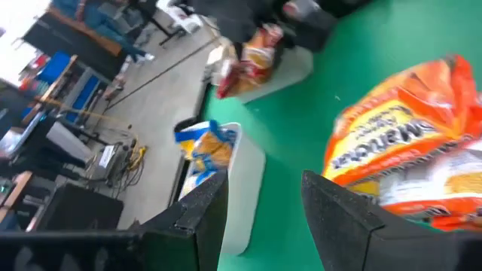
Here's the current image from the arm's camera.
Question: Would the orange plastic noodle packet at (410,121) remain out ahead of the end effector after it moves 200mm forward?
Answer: no

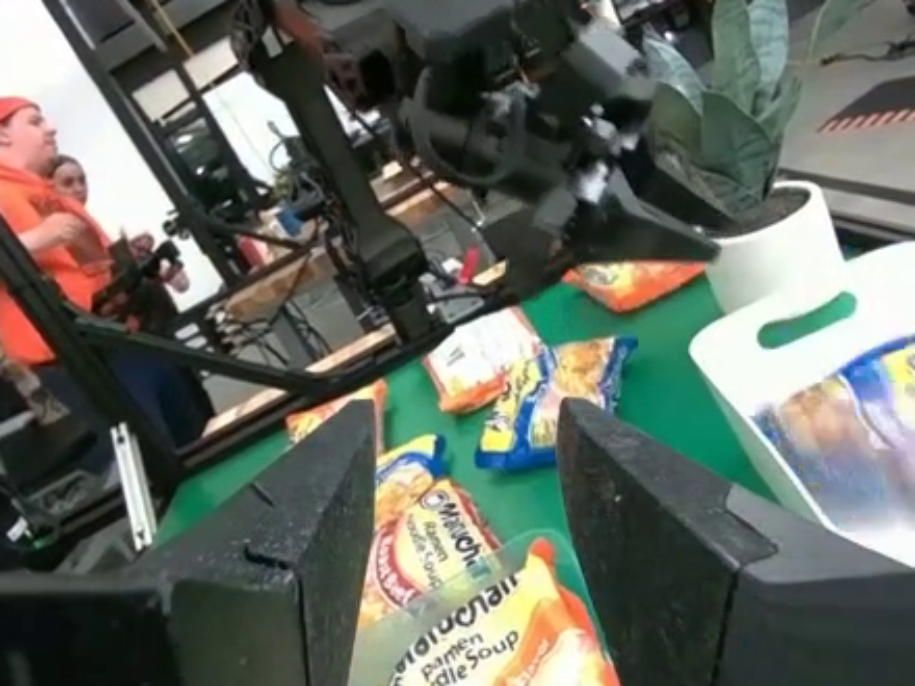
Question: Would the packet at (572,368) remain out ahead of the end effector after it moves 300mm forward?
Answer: yes

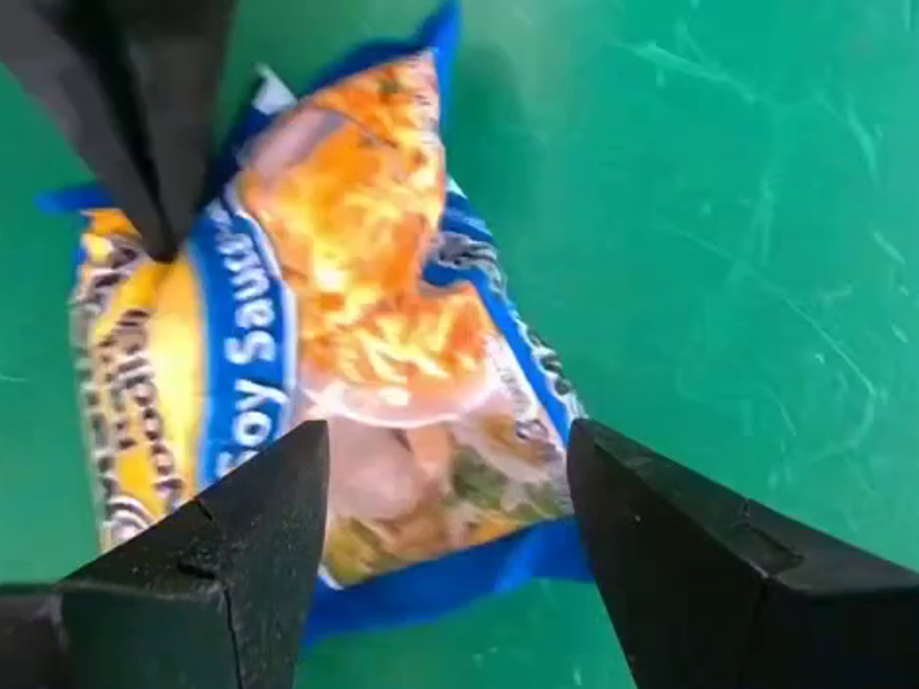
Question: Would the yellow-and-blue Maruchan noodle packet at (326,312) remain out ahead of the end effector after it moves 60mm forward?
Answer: no

